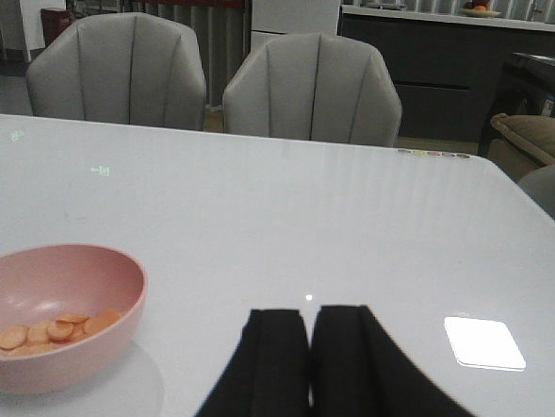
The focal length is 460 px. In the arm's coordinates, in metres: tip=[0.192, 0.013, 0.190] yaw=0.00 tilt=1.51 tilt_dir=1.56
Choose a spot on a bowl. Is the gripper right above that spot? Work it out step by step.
Bowl: at (51, 280)
Spot straight below the gripper: (310, 342)
Offset right in the picture ≈ -0.200 m
Offset up in the picture ≈ 0.229 m
Picture right, in the arm's axes = (cos(yaw), sin(yaw)) = (cos(0.00), sin(0.00)) = (1.000, 0.000)
Picture up, in the arm's axes = (-sin(yaw), cos(yaw)) = (0.000, 1.000)
Move = offset right × picture right + offset up × picture up = -0.200 × (1.000, 0.000) + 0.229 × (0.000, 1.000) = (-0.200, 0.229) m
Target = tip + move = (0.192, 0.013) + (-0.200, 0.229) = (-0.008, 0.242) m
Length of the move = √((-0.200)² + 0.229²) = 0.304 m
Lined up (within 0.02 m)? 0.304 ≥ 0.02, so no
